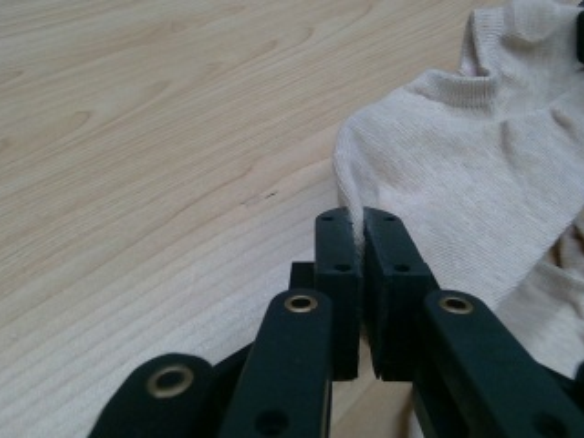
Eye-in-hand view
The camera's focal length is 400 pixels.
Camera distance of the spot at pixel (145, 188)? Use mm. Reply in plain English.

Roughly 202 millimetres.

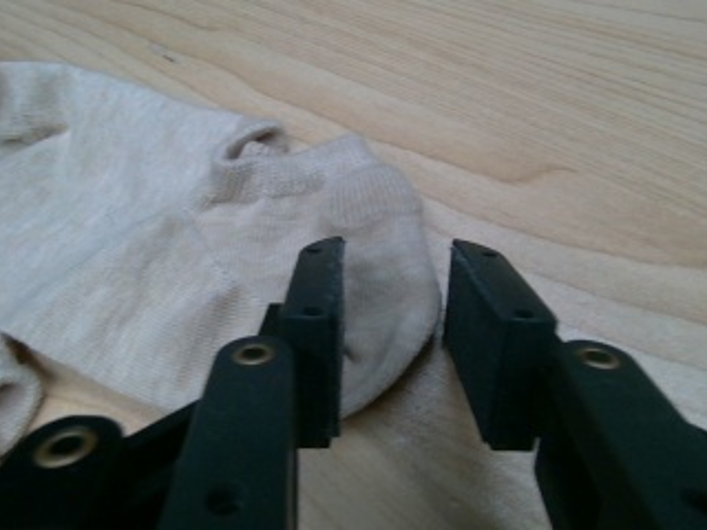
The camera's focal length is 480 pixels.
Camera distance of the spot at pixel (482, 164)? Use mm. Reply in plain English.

Roughly 133 millimetres.

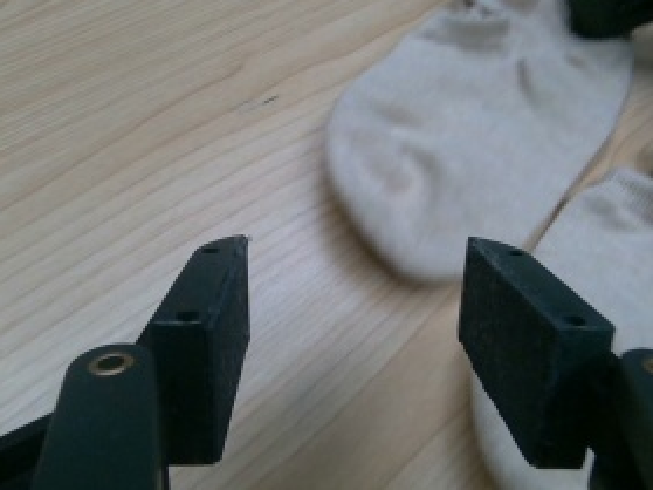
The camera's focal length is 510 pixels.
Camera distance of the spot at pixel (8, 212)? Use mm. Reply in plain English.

Roughly 149 millimetres.

